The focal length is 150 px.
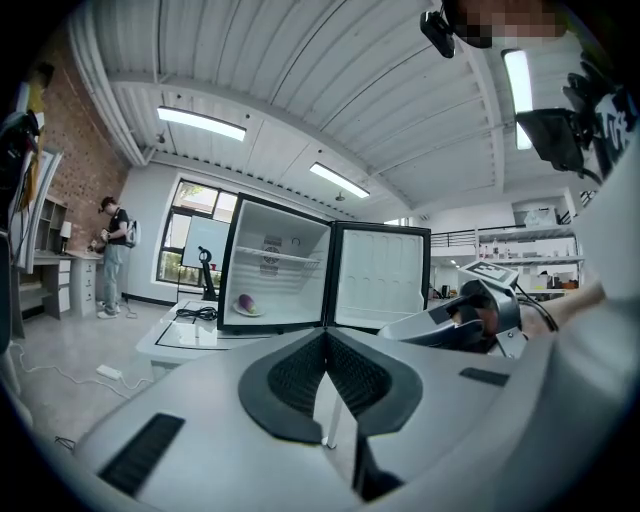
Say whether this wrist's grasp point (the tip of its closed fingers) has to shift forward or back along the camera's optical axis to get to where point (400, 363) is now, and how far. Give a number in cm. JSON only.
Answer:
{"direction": "back", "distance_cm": 5.1}

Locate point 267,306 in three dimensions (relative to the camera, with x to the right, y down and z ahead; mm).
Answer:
(-270, 259, 709)

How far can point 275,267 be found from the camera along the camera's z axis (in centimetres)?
75.1

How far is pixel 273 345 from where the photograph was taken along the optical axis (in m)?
0.08

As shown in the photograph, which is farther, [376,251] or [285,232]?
[285,232]

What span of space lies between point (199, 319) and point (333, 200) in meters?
3.83

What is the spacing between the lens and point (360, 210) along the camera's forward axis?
4.17 metres

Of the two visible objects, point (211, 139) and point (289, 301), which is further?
point (211, 139)

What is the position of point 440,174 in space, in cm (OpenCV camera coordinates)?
(212.7, -144.0, 209.1)

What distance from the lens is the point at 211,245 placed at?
2.43 metres

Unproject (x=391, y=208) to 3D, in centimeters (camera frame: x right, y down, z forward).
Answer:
(181.7, -120.6, 361.4)

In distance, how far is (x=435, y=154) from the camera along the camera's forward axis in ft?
5.63

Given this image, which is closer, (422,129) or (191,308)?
(191,308)

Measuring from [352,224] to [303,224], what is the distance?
0.21 m

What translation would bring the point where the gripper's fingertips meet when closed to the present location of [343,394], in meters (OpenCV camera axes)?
(0.008, 0.046, -0.027)

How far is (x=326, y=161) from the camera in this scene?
2397 mm

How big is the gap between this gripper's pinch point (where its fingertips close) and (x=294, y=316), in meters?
0.57

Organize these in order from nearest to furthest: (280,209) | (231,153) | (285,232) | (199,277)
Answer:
(280,209) → (285,232) → (231,153) → (199,277)

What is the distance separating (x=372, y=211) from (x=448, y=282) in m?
3.46

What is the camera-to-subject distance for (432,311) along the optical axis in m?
0.13

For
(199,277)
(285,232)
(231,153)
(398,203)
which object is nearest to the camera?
(285,232)

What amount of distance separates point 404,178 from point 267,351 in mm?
3281

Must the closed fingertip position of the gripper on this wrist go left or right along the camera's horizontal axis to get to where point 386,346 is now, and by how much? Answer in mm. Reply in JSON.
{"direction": "right", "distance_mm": 30}

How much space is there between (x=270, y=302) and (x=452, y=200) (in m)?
3.77

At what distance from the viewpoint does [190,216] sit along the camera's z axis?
104.41 inches

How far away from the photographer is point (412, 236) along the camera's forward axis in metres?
0.59

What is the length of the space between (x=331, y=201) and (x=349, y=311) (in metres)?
3.71
